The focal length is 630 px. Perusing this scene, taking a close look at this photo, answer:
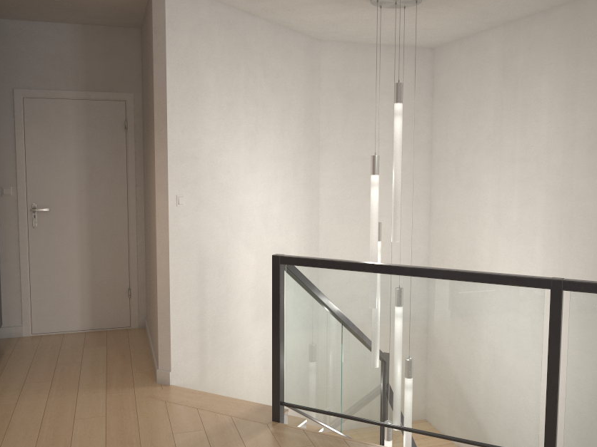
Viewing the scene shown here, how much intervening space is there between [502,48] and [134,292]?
389cm

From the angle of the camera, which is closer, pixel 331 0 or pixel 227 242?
pixel 331 0

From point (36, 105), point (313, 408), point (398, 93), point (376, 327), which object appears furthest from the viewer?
point (36, 105)

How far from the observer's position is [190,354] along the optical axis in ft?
15.0

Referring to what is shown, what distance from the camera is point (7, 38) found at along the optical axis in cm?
534

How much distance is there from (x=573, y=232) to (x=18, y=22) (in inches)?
187

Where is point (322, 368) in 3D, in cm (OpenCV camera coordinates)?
(14, 83, 362)

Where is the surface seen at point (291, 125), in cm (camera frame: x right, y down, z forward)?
(-6, -89, 569)

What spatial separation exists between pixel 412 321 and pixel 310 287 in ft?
2.02

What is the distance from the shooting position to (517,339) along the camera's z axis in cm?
308

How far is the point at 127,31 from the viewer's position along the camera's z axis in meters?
5.59

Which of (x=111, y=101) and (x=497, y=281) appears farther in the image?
(x=111, y=101)

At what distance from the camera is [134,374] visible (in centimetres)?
462

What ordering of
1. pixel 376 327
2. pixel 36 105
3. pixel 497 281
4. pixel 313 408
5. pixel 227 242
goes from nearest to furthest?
pixel 497 281
pixel 376 327
pixel 313 408
pixel 227 242
pixel 36 105

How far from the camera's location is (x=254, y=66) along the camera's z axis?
5.10 m

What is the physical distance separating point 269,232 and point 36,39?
2.55m

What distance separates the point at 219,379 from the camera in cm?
490

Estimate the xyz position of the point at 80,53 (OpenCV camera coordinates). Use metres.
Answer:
(-1.88, -1.47, 5.51)

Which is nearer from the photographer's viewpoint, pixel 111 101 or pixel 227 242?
pixel 227 242

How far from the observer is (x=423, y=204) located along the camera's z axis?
6.58m

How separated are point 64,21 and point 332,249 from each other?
3179mm

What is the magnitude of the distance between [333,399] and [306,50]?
345 centimetres

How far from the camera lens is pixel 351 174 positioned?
6325 mm
